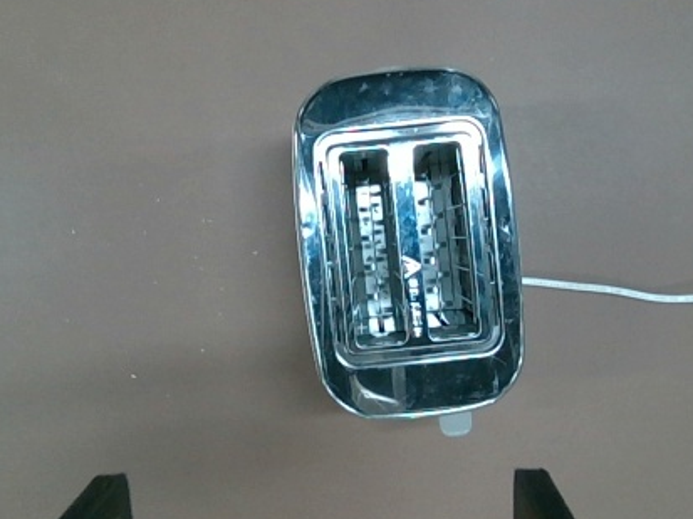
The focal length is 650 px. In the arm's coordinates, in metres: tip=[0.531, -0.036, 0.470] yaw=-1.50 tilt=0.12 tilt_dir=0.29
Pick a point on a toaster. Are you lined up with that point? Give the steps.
Toaster: at (410, 246)
Going straight down, the gripper lands at: (358, 327)
Error right in the image ≈ 0.037 m
Error up in the image ≈ 0.060 m
Image right, in the arm's axes = (cos(yaw), sin(yaw)) = (cos(-1.50), sin(-1.50)) = (0.071, -0.997)
Image up, in the arm's axes = (-sin(yaw), cos(yaw)) = (0.997, 0.071)
Move = error right × image right + error up × image up = 0.037 × (0.071, -0.997) + 0.060 × (0.997, 0.071) = (0.062, -0.033) m
New position = tip + move = (0.531, -0.036) + (0.062, -0.033) = (0.593, -0.069) m
Length of the move = √(0.062² + (-0.033)²) = 0.070 m
Lined up (within 0.02 m)? 0.070 ≥ 0.02, so no
